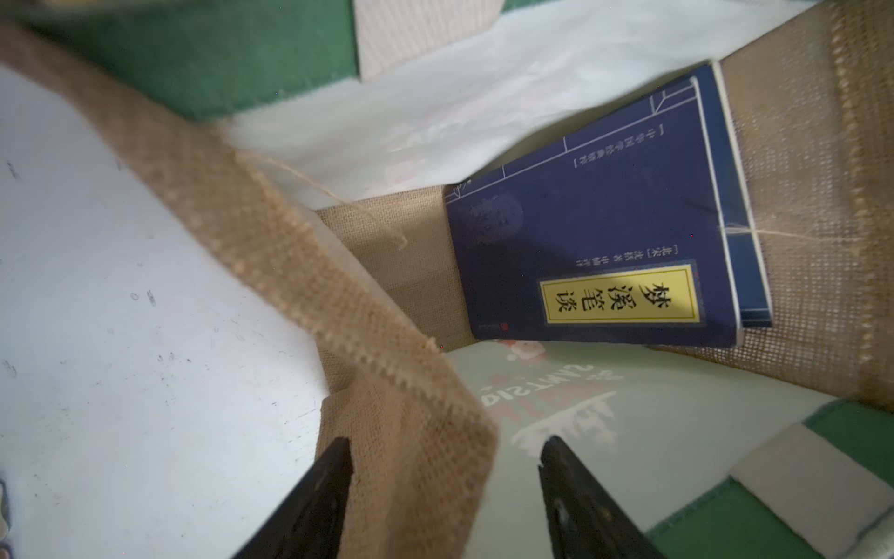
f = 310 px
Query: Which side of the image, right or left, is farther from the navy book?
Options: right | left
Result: left
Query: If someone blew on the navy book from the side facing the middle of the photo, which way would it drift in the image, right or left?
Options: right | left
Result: right
